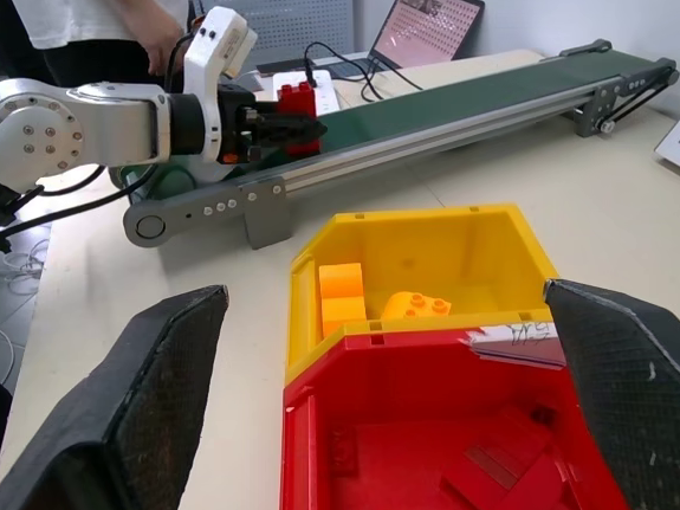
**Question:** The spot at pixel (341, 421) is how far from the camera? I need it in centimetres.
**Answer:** 28.5

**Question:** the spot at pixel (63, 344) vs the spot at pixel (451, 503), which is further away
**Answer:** spot at pixel (63, 344)

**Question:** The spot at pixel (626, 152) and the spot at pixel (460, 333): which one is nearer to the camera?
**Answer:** spot at pixel (460, 333)

